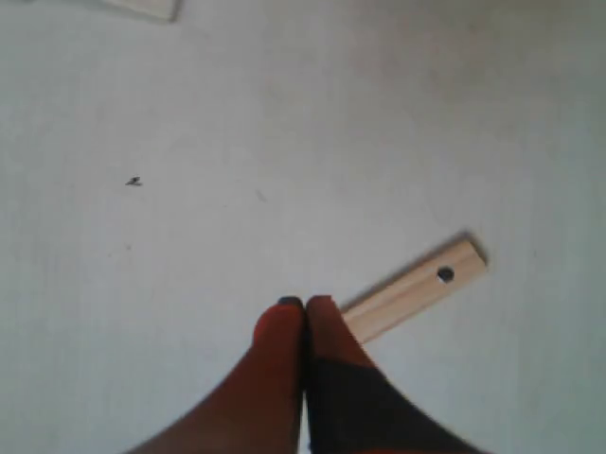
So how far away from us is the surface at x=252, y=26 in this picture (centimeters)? Its depth is about 24.1 centimeters.
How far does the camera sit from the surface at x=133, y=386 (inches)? I'd say 9.8 inches.
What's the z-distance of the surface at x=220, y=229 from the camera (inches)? Around 9.5 inches.
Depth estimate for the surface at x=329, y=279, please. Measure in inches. Maybe 9.2 inches.
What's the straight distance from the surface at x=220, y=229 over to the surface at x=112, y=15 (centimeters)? Somewhere around 12.9 centimeters.
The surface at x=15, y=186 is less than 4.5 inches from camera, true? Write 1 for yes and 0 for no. 0
